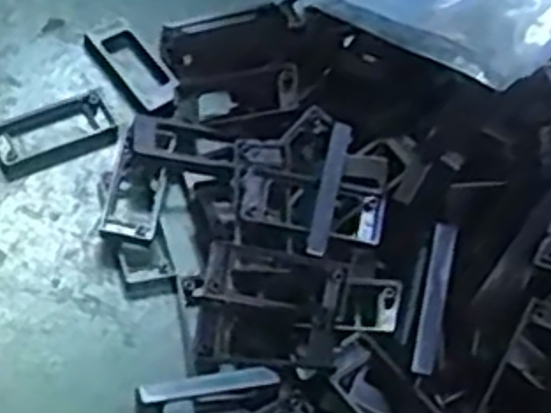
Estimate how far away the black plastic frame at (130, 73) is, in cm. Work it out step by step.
Endpoints: (98, 28), (168, 113)
Actual span ~ 3.4 cm
Span in the image = sqrt((168 - 98)**2 + (113 - 28)**2) = 110 px
Focal length ~ 1000 px
Distance = focal length * actual span / span in the image = 1000 * 3.4 / 110 = 30.9 cm
